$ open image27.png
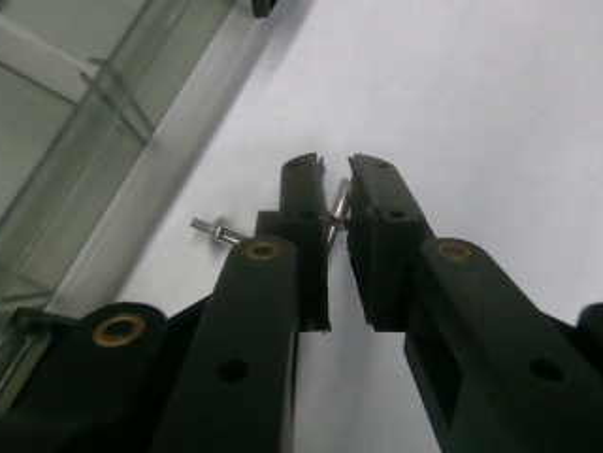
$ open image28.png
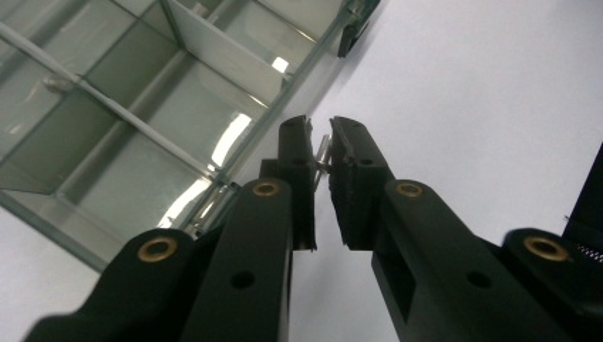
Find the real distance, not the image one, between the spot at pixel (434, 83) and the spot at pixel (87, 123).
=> 7 inches
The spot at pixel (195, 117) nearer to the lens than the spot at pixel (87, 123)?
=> no
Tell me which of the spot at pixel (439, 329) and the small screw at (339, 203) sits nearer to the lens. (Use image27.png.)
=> the spot at pixel (439, 329)
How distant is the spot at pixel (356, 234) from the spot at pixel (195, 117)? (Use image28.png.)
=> 4 inches
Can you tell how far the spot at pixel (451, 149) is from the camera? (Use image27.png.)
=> 5 inches
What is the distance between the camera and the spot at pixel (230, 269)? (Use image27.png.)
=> 3 inches
